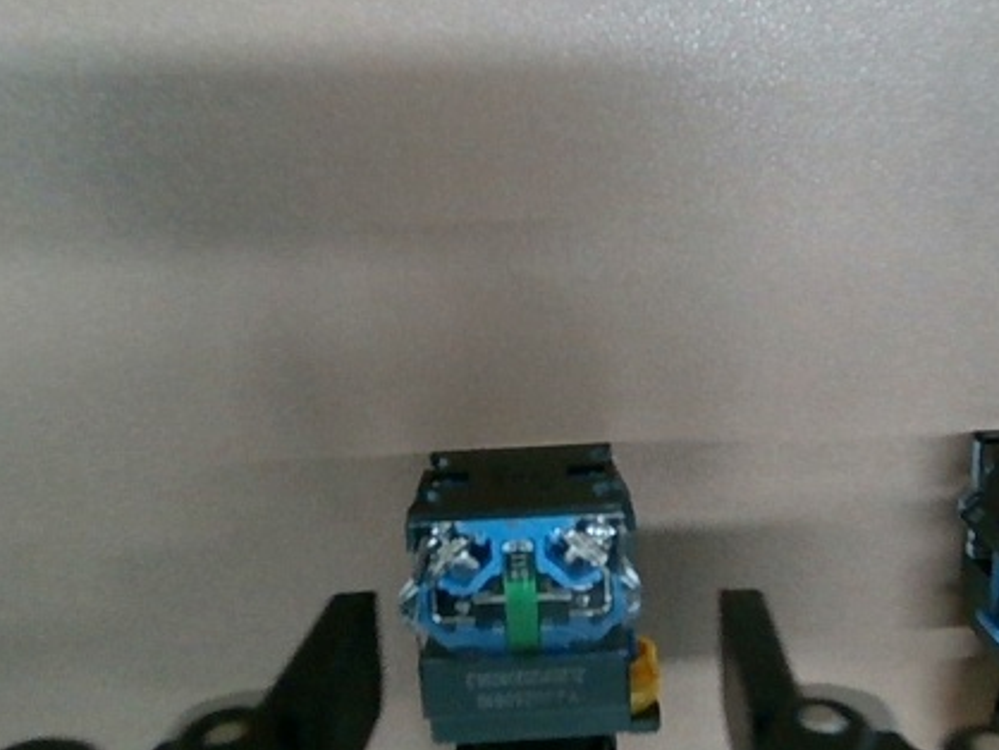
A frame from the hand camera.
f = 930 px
**Up or down in my own frame, to aim at the button located at [522, 617]?**
up

**Find the left/right offset of the button located at [522, 617] relative to the tips of the gripper. Measure in centimetres.**
left 0.2

